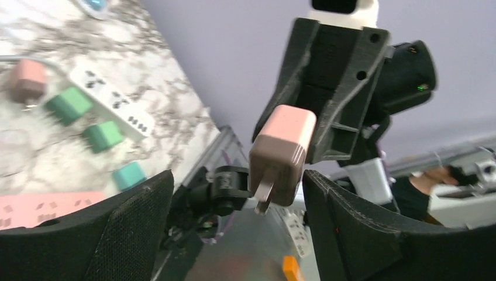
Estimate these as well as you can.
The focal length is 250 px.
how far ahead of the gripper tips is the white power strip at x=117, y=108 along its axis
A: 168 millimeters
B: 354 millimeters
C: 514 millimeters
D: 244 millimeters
D
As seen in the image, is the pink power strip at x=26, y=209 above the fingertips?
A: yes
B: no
B
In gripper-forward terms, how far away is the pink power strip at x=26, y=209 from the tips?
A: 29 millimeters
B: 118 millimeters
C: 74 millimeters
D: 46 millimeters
D
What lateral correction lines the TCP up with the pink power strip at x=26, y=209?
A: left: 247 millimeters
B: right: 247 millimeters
A
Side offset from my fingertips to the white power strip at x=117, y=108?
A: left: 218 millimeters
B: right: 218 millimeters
A
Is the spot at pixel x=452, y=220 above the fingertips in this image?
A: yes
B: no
B
